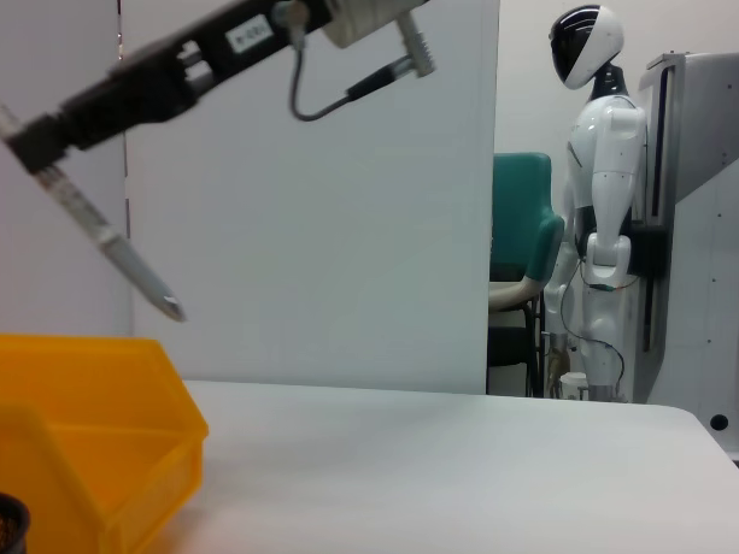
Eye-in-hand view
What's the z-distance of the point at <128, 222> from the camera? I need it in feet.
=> 2.7ft
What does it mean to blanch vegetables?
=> boil briefly, then cool quickly
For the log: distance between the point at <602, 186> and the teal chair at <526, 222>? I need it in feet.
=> 1.0ft
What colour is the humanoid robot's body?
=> mostly white
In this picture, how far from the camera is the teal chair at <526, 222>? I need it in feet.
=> 5.7ft
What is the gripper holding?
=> nothing
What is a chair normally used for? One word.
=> sitting
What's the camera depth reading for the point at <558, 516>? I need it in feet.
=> 1.6ft
